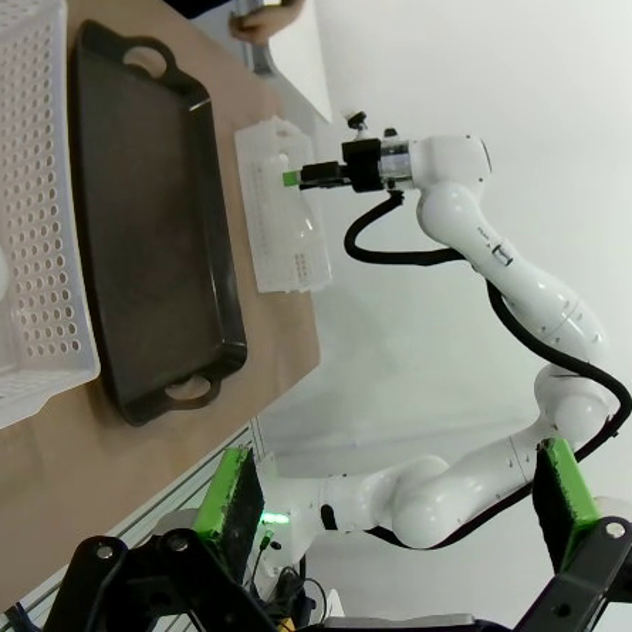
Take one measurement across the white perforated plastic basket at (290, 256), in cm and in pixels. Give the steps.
Real size: about 27.4 cm
Opposite edges: (269, 122), (295, 290)
Size in pixels = sqrt((295 - 269)^2 + (290 - 122)^2) = 170 px
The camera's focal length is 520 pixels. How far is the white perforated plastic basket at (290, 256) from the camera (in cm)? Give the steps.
Depth = focal length * real size / size in pixels = 520 * 27.4 / 170 = 83.8 cm
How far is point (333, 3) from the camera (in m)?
1.56
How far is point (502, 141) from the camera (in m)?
1.62
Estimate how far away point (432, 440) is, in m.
1.90
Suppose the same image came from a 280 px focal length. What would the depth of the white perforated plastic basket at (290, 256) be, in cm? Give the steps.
Depth = focal length * real size / size in pixels = 280 * 27.4 / 170 = 45.1 cm
